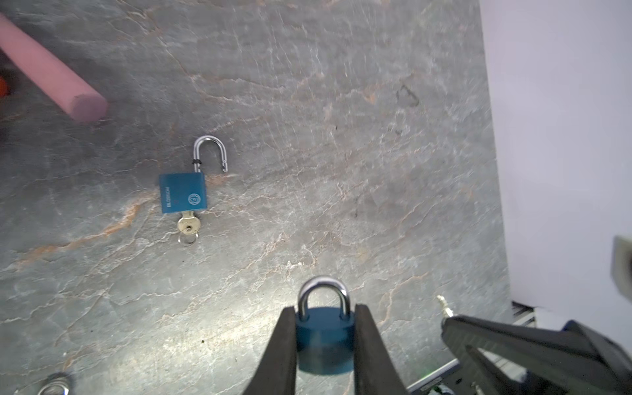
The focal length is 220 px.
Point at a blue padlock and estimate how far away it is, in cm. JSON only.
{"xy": [325, 341], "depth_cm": 7.3}
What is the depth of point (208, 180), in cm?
23.3
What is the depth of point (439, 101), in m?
0.393
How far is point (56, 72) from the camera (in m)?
0.166
